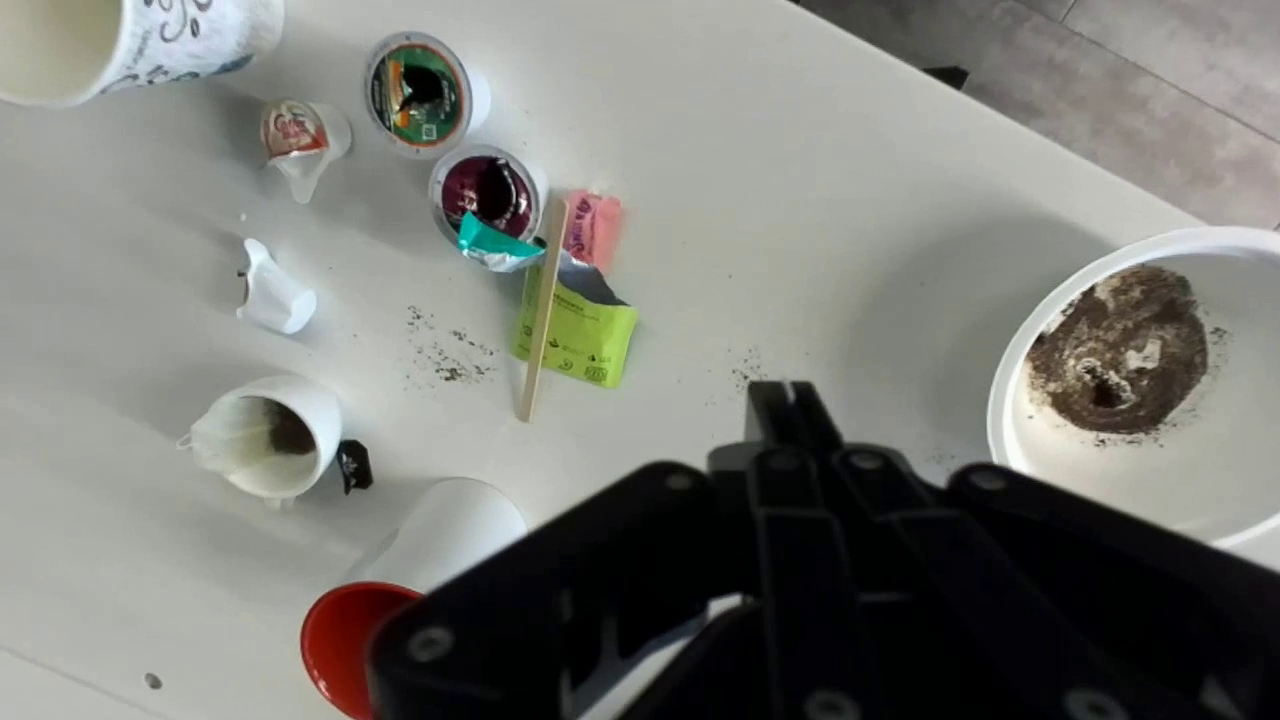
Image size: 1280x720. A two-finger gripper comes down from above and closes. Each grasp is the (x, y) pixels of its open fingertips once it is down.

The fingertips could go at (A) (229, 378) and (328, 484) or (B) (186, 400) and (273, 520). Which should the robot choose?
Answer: A

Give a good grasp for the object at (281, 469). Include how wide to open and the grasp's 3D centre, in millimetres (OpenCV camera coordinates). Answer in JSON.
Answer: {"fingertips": [[226, 370], [337, 486]], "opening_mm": 84, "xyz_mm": [-194, 36, 394]}

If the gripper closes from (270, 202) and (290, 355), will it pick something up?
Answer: No

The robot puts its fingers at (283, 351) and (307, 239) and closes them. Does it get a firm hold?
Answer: No

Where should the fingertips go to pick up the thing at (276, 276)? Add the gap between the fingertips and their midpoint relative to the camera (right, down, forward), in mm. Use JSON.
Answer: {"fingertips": [[218, 270], [343, 298]], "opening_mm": 70, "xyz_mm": [-195, -42, 392]}

